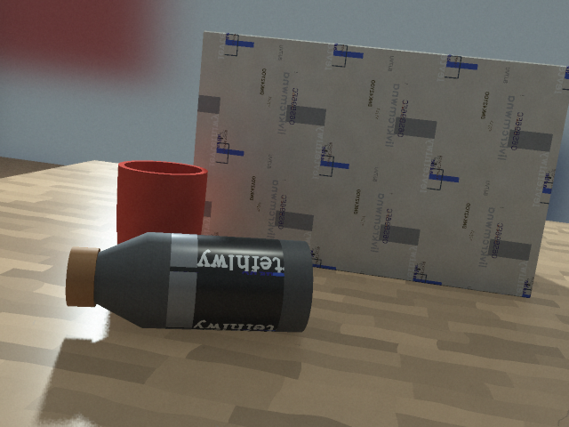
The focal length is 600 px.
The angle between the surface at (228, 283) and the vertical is 18 degrees.
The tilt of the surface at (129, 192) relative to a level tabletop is 89 degrees.
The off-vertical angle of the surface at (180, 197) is 1 degree.
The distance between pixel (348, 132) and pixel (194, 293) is 19.2 cm.
